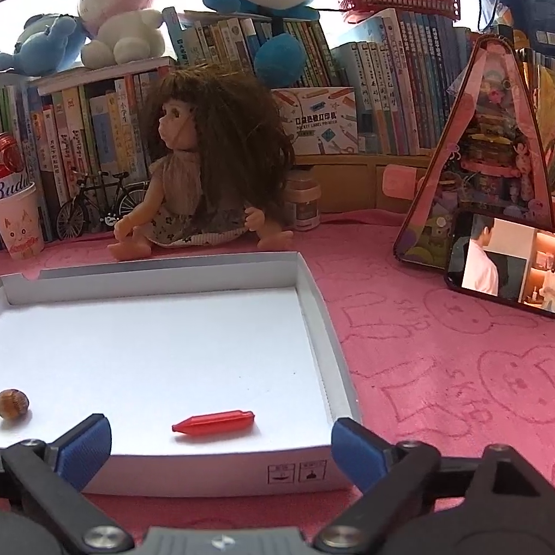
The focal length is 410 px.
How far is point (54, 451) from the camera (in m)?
0.092
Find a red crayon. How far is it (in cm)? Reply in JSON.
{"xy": [228, 422], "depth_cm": 21.8}
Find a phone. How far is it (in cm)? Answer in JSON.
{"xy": [522, 264], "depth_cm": 29.6}
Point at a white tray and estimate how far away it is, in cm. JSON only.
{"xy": [149, 345], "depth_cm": 30.0}
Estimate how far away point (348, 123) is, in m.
0.491
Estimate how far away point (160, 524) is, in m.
0.173
